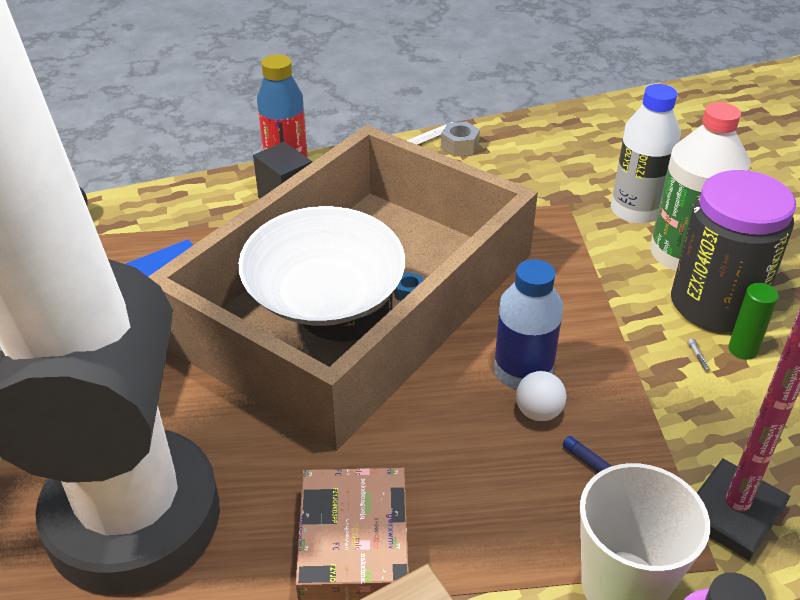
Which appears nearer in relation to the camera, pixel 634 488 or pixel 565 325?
pixel 634 488

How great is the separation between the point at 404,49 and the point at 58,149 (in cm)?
221.4

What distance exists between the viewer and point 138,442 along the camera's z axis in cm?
53.8

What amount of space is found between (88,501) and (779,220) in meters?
0.562

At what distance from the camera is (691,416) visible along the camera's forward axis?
0.748 metres

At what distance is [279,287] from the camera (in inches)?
31.36

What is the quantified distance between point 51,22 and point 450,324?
2.333 metres

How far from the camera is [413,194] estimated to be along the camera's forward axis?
36.76 inches

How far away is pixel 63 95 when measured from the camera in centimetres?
238.9

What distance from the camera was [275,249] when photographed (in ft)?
2.658

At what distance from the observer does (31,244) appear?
1.518 ft

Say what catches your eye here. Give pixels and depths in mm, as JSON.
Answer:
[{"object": "box", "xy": [351, 532], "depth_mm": 635}, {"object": "bowl", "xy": [322, 265], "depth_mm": 818}]

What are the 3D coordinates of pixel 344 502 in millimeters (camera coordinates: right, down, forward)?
(-39, 143, 653)

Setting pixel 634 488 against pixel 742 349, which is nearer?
pixel 634 488

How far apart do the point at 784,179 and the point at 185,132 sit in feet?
5.230

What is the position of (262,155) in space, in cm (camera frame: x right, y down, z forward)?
(-14.0, -14.7, 93.7)

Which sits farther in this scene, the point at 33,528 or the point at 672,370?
the point at 672,370

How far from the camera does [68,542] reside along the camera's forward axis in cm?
61.9
